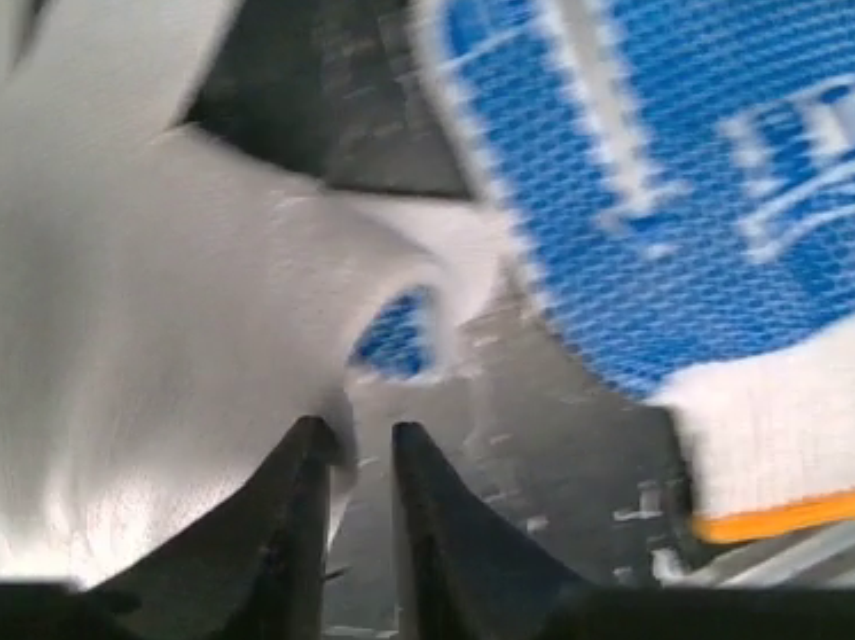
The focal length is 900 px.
- how far left-right is the glove at (x=718, y=102) relative to the hand
Use centimetres. Leave out the unit. Use signs: + is right.
= 7.6
- what is distance of the glove at (x=718, y=102) to the camera
Use centimetres. Leave out the unit.
= 19.1
